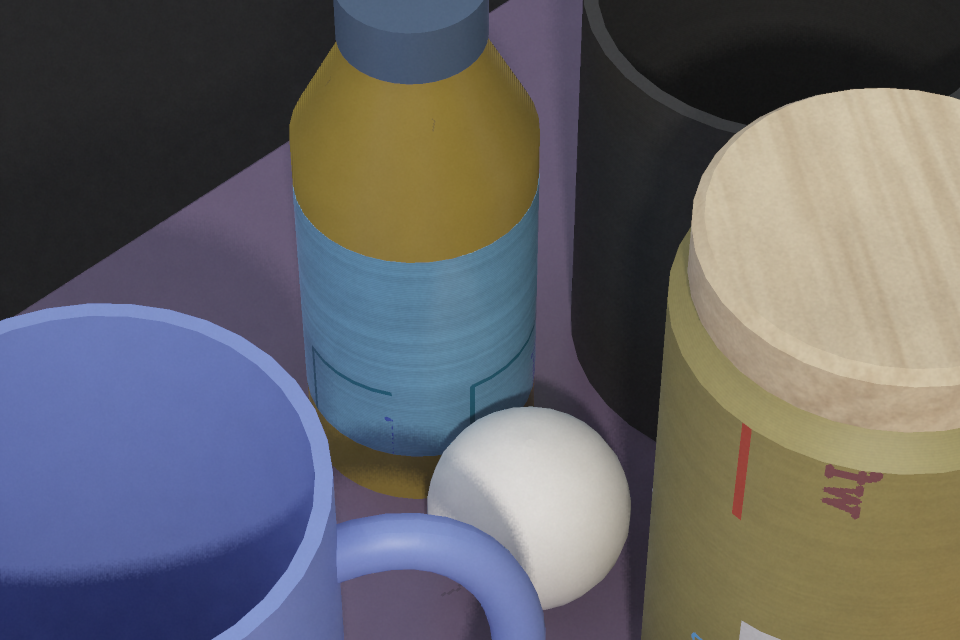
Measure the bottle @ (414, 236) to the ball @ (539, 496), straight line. 5.9 centimetres
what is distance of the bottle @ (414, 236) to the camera 51.8 centimetres
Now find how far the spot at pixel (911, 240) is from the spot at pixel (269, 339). 22.2 centimetres
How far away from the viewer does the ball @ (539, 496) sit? 53.0 centimetres
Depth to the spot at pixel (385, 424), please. 56.2 centimetres
